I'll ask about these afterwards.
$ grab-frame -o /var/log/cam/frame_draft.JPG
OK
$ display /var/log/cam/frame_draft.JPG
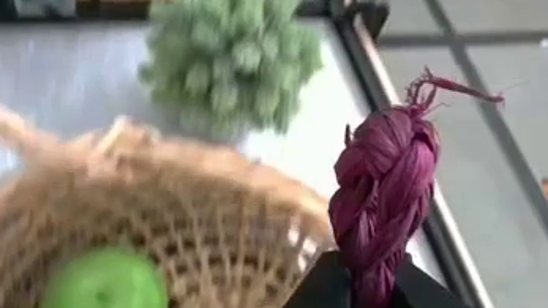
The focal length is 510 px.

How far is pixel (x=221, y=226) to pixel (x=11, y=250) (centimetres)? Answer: 14.4
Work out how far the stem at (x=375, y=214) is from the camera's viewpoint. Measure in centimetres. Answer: 9.2
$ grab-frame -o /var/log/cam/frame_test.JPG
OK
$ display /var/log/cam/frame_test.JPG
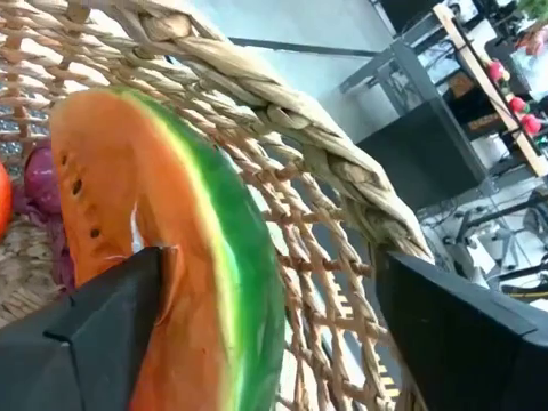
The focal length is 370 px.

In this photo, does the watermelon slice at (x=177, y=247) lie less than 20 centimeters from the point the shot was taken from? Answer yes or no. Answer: yes
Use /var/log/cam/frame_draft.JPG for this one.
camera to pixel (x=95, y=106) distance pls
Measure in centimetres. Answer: 49.0
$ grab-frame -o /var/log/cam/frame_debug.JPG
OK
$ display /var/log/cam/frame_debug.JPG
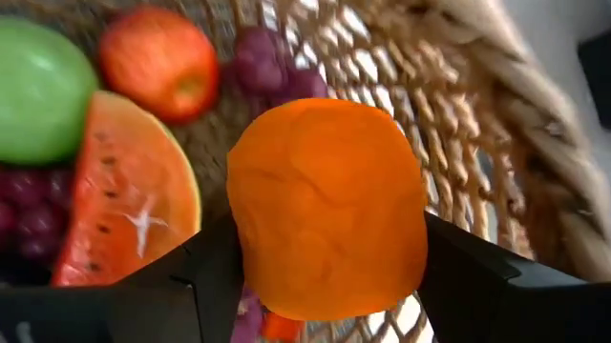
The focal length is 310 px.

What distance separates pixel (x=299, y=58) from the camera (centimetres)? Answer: 24.8
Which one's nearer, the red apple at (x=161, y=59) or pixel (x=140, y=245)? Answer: pixel (x=140, y=245)
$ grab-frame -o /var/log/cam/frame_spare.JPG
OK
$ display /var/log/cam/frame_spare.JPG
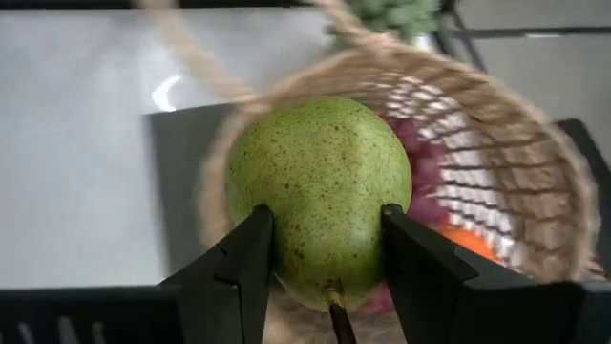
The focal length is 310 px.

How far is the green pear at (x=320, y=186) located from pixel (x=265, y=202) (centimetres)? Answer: 2.0
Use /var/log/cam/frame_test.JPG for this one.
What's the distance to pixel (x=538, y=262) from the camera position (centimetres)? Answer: 297.3
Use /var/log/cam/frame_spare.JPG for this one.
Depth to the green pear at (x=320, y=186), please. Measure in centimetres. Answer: 10.2
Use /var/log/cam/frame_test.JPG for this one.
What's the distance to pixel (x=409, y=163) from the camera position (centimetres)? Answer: 245.1
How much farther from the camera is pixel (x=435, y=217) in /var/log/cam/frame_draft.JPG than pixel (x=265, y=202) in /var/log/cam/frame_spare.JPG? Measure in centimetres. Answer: 41.4
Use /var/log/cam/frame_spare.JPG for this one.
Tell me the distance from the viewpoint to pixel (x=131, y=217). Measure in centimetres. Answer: 36.7
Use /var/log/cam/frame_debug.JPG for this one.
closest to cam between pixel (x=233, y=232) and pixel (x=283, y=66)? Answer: pixel (x=233, y=232)
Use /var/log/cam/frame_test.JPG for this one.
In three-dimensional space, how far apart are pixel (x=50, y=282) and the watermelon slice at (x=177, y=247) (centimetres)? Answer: 19.3
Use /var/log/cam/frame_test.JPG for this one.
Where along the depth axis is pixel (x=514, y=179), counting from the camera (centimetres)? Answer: 246.1
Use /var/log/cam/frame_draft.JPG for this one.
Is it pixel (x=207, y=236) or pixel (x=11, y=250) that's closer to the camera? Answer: pixel (x=11, y=250)
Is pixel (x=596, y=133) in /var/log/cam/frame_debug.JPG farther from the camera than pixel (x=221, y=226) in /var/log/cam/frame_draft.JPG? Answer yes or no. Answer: yes
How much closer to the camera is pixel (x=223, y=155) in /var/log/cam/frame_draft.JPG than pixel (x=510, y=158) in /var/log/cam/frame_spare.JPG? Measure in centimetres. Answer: 6.4
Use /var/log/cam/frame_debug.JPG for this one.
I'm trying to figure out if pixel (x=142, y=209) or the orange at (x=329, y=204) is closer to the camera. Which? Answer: orange at (x=329, y=204)
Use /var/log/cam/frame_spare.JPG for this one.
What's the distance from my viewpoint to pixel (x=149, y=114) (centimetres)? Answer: 41.6
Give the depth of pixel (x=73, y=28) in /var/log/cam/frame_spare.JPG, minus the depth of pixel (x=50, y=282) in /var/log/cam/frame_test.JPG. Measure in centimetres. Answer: 20.1
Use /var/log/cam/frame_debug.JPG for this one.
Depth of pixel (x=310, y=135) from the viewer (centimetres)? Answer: 8.6
